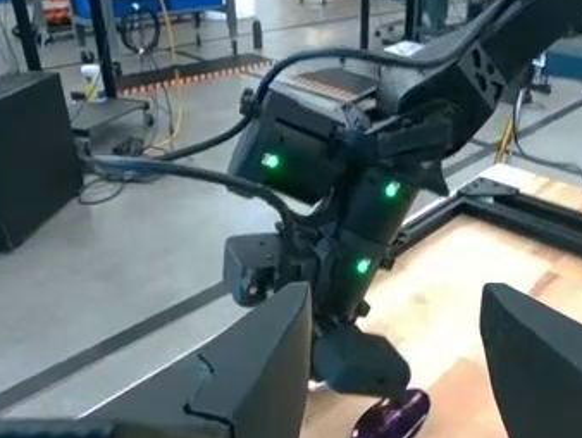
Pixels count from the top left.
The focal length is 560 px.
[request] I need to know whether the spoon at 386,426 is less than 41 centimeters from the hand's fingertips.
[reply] yes
